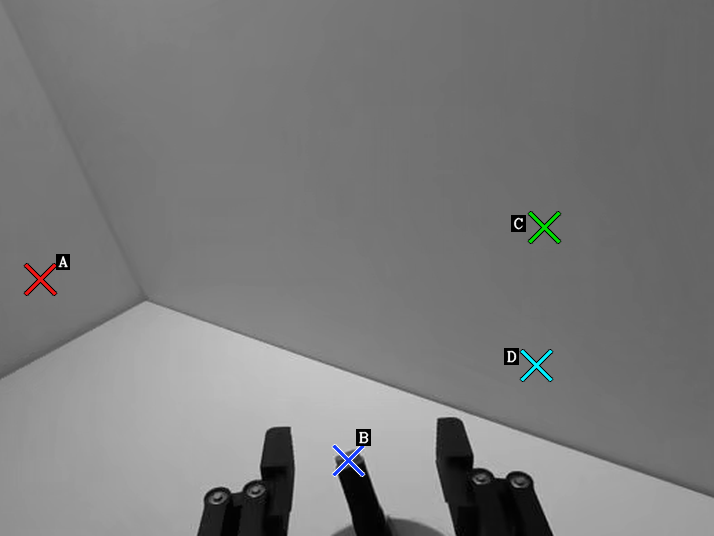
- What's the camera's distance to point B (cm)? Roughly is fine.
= 25
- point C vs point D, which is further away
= point D
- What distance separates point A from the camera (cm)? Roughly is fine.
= 78
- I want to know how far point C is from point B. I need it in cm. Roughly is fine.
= 19
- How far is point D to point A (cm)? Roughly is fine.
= 70
